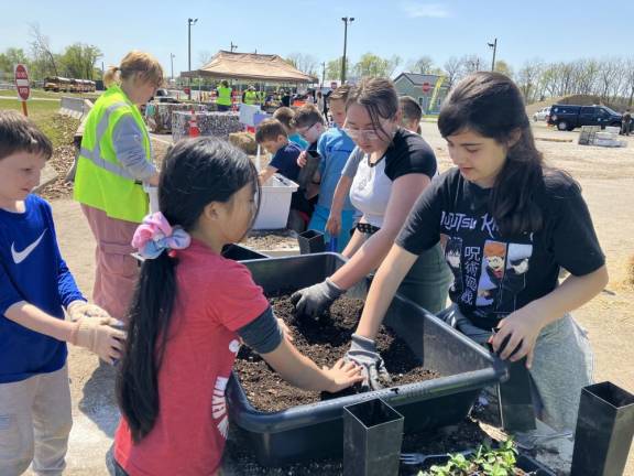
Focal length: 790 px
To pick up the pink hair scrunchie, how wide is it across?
Around 11 cm, I'd say.
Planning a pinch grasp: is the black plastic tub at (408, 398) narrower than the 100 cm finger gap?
Yes.
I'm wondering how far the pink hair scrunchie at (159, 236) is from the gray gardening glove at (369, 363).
About 57 cm apart.
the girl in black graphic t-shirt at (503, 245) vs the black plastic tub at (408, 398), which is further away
I think the girl in black graphic t-shirt.
